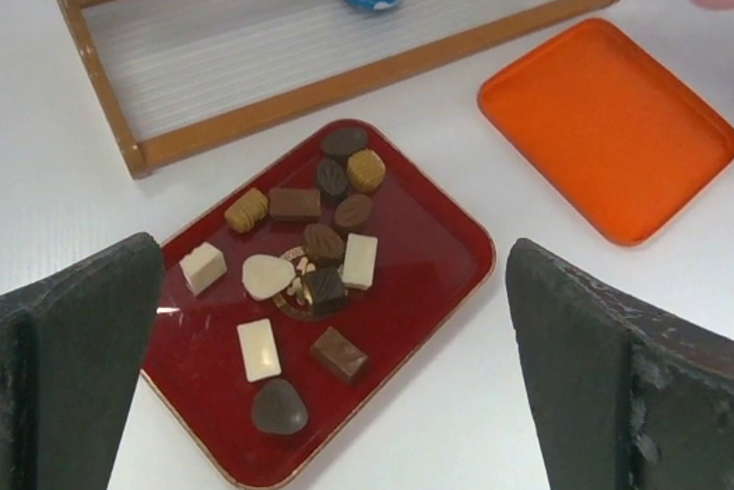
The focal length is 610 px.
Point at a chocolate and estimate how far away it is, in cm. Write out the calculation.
Position in the image: (294, 203)
Edge pixels: (270, 204), (320, 204)
Apparent span = 320 - 270 = 50 px
Real span ~ 3.6 cm
Distance from the camera = focal length * real span / apparent span = 610 * 3.6 / 50 = 43.9 cm
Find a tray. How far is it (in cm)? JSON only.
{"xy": [422, 258], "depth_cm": 44.3}
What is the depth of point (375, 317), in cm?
41.6
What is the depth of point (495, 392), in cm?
40.6
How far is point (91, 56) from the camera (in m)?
0.441
